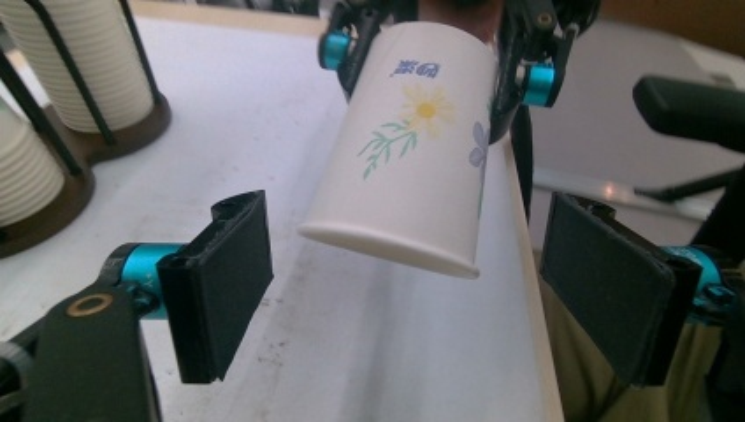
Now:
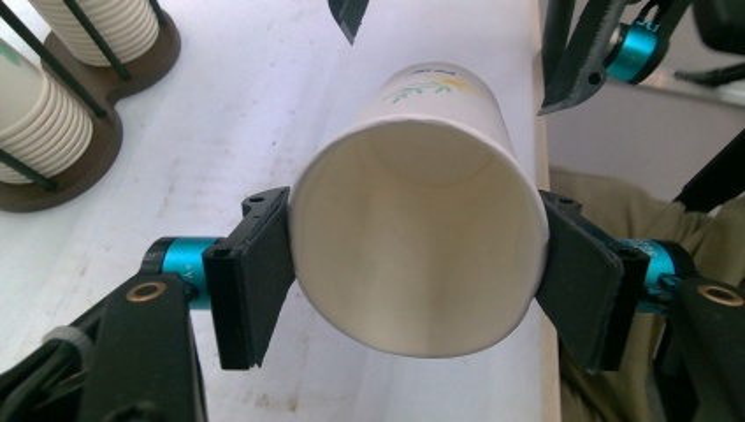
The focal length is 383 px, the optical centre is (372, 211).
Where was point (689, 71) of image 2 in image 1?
[646, 188]
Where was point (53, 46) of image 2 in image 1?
[45, 114]
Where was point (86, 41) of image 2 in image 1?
[80, 106]
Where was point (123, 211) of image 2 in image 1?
[74, 266]
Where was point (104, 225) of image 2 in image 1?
[47, 280]
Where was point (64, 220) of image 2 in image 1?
[1, 274]
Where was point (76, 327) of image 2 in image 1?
on the gripper
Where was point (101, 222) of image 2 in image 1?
[44, 276]
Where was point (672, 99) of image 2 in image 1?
[636, 211]
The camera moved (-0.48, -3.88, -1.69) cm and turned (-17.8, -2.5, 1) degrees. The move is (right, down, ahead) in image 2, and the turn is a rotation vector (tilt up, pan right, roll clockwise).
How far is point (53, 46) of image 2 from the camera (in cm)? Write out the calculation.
In image 1: (45, 114)
Lens distortion: small
With the camera's turn undone = (45, 114) rotated by (17.8, 2.5, -1) degrees = (29, -15)
Disparity in y = -15 - 46 = -61 px
Pixels from centre = -15 - 211 = -226 px
Depth = (focal length * move down - pixels from centre * move ahead) / disparity = (383 * (-3.88) - (-226) * (-1.69)) / (-61) = (-1486.04 - 381.94) / (-61) = -1867.98 / (-61) = 30.6 cm
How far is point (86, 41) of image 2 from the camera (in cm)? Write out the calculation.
In image 1: (80, 106)
Lens distortion: small
With the camera's turn undone = (80, 106) rotated by (17.8, 2.5, -1) degrees = (63, -26)
Disparity in y = -26 - 41 = -67 px
Pixels from centre = -26 - 211 = -237 px
Depth = (focal length * move down - pixels from centre * move ahead) / disparity = (383 * (-3.88) - (-237) * (-1.69)) / (-67) = (-1486.04 - 400.53) / (-67) = -1886.57 / (-67) = 28.2 cm
